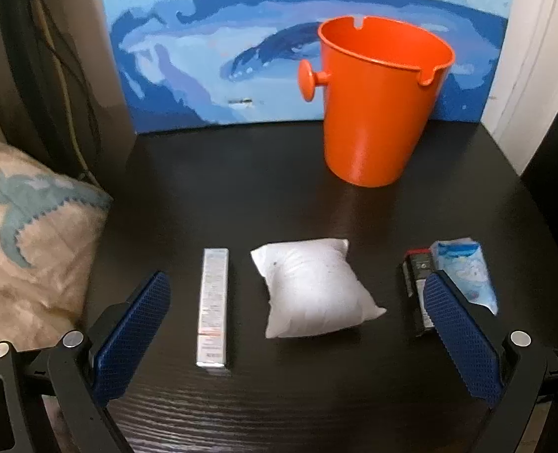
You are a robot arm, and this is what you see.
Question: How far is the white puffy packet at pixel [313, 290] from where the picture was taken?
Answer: 18.5 cm.

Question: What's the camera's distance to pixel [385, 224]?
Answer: 27.5 cm.

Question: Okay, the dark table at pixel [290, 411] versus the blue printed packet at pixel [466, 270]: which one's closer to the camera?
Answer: The dark table.

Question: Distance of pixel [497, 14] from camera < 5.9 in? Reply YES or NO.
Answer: NO.

